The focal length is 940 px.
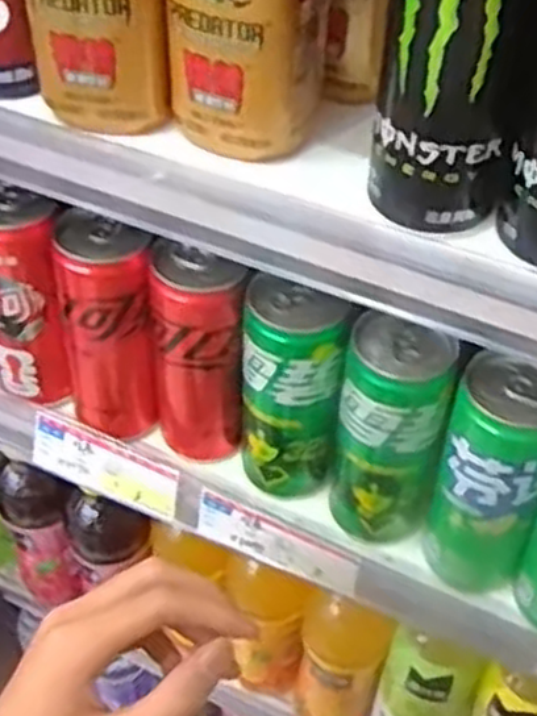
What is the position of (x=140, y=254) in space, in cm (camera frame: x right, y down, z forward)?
(-6.9, -5.6, 51.7)

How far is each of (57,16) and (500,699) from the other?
1.505 feet

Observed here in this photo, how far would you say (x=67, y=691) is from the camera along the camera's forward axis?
1.337ft

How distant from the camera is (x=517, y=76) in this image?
352 millimetres

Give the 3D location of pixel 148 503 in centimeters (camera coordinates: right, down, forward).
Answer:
(-7.6, 9.3, 60.2)

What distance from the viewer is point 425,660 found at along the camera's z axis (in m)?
0.596

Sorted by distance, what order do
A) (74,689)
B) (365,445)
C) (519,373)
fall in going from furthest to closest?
(365,445), (519,373), (74,689)

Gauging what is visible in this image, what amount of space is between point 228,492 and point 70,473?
0.113 metres

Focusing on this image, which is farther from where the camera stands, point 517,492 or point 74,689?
point 517,492

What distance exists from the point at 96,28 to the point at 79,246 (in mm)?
142

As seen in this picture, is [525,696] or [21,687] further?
[525,696]

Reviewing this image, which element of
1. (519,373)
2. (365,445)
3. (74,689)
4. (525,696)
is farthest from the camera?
(525,696)

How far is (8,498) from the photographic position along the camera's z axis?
2.291 feet

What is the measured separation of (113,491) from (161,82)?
0.279 m

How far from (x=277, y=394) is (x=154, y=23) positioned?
199mm

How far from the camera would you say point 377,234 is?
1.298ft

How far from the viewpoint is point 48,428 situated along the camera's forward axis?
24.17 inches

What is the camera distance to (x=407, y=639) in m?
0.597

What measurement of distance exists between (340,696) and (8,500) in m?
0.282

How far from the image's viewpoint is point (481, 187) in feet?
1.266

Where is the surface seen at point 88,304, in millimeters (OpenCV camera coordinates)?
(-99, -29, 530)

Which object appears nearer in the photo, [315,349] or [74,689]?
[74,689]

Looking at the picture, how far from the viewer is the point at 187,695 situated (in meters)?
0.424
